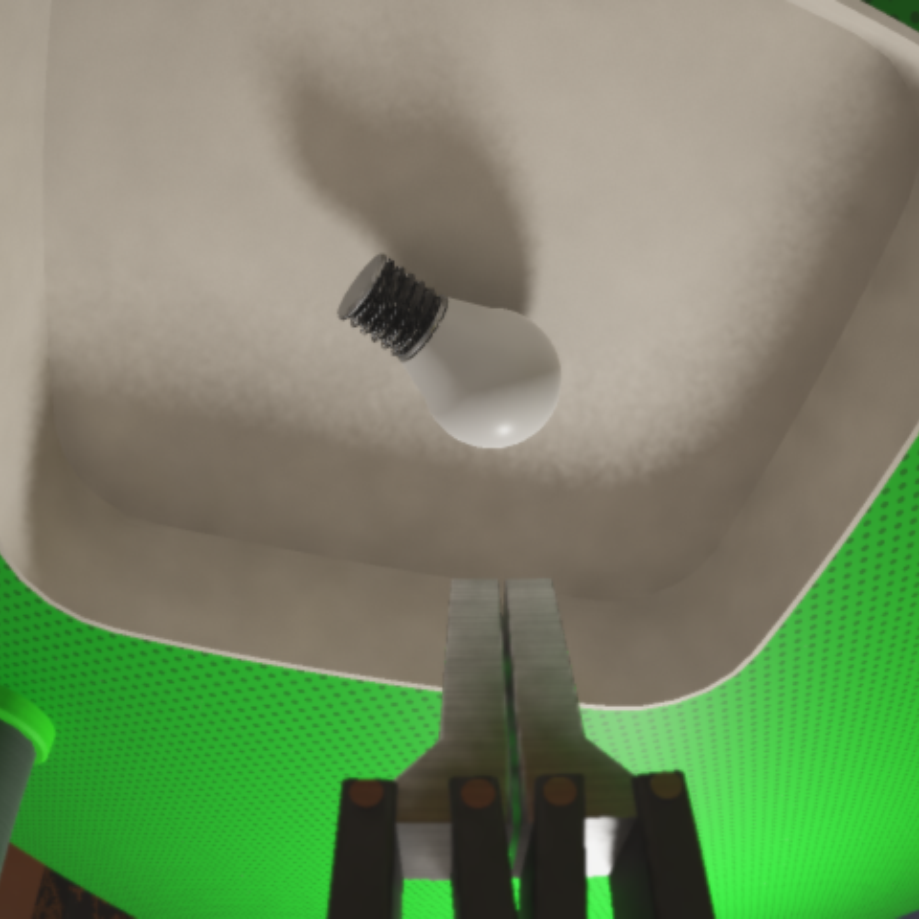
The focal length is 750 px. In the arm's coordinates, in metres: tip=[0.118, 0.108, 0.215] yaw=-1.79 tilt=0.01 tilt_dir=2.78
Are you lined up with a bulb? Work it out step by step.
Bulb: pixel (460, 355)
Going straight down, the gripper lands at: (475, 275)
Gap right in the image ≈ -0.005 m
Gap up in the image ≈ -0.009 m
Image right, in the arm's axes = (cos(yaw), sin(yaw)) = (cos(-1.79), sin(-1.79)) = (-0.217, -0.976)
Image up, in the arm's axes = (-sin(yaw), cos(yaw)) = (0.976, -0.217)
Move = gap right * image right + gap up * image up = -0.005 * (-0.217, -0.976) + (-0.009) * (0.976, -0.217) = (-0.008, 0.007) m
New position = tip + move = (0.118, 0.108) + (-0.008, 0.007) = (0.110, 0.115) m
Distance to move = sqrt((-0.008)^2 + 0.007^2) = 0.011 m
Lined up (within 0.02 m)? 0.011 < 0.02, so yes
